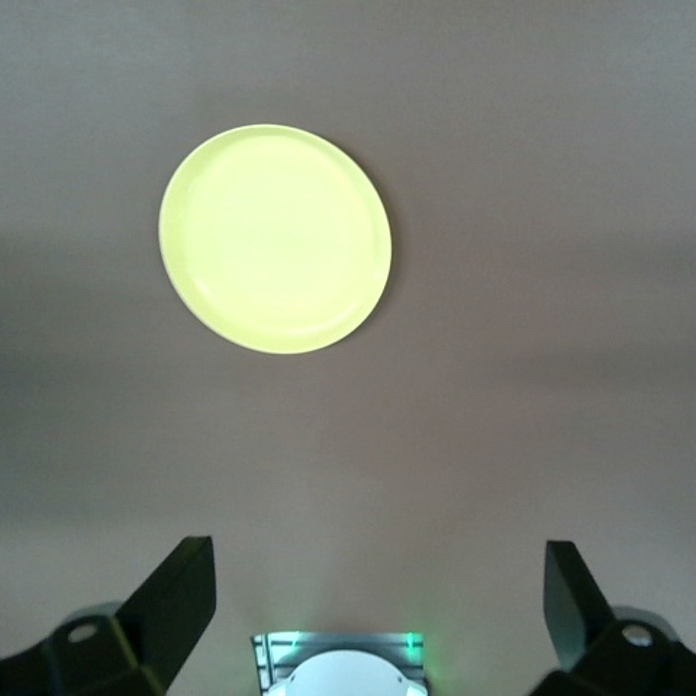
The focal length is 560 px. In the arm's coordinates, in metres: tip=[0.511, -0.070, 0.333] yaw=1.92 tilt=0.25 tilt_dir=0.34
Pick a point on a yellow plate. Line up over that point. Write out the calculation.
Yellow plate: pixel (276, 228)
Where the gripper would land: (406, 280)
Error right in the image ≈ -0.104 m
Error up in the image ≈ 0.047 m
Image right, in the arm's axes = (cos(yaw), sin(yaw)) = (cos(1.92), sin(1.92)) = (-0.342, 0.940)
Image up, in the arm's axes = (-sin(yaw), cos(yaw)) = (-0.940, -0.342)
Move = error right × image right + error up × image up = -0.104 × (-0.342, 0.940) + 0.047 × (-0.940, -0.342) = (-0.009, -0.114) m
New position = tip + move = (0.511, -0.070) + (-0.009, -0.114) = (0.502, -0.184) m
Length of the move = √((-0.009)² + (-0.114)²) = 0.114 m
Already lined up (within 0.02 m)? 0.114 ≥ 0.02, so no
